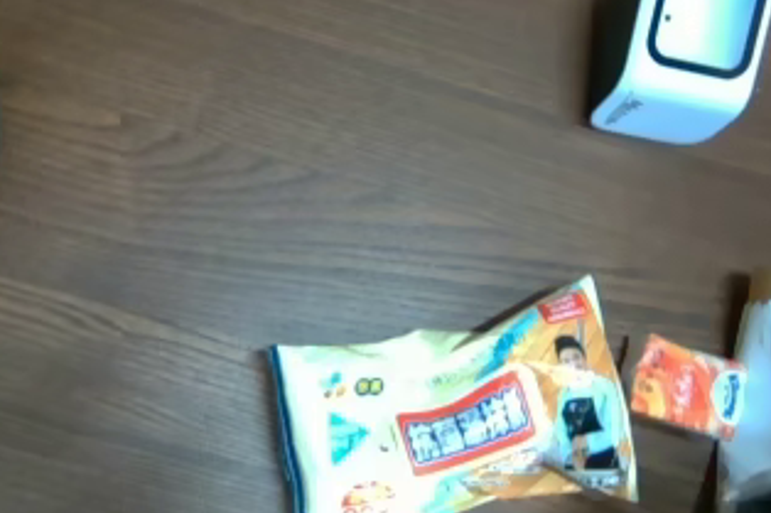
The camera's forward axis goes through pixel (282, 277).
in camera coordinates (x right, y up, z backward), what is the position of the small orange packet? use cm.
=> (26.3, -6.9, -51.3)
